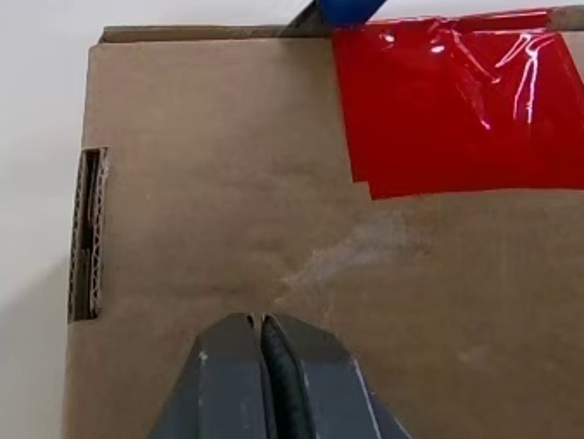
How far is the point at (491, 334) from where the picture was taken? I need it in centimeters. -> roughly 10.3 cm
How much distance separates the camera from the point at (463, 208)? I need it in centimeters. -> roughly 11.7 cm
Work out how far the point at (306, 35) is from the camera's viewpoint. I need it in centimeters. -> roughly 13.8 cm
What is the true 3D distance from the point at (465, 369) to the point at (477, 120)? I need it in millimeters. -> roughly 49 mm
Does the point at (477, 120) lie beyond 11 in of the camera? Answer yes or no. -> no
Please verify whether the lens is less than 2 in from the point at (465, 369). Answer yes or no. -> no
